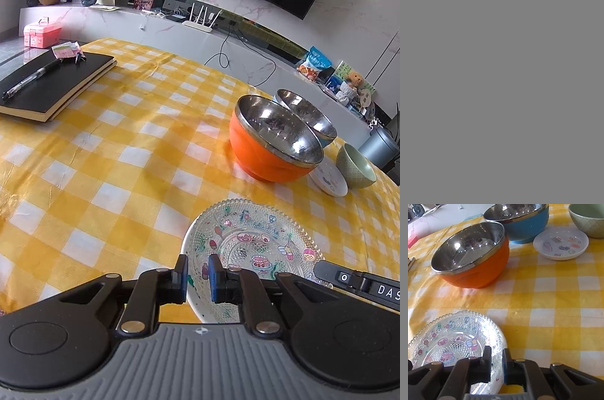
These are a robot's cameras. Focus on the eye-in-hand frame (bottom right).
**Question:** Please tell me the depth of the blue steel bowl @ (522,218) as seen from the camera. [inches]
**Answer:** ~9.9 in

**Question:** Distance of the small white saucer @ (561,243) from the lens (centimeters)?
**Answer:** ~27.7 cm

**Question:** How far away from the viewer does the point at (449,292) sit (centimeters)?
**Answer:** ~29.8 cm

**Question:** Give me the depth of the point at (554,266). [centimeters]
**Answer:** ~25.6 cm

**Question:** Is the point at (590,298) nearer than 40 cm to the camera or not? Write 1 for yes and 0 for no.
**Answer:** 1

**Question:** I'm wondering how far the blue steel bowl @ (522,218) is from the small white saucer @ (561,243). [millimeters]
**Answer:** ~82 mm

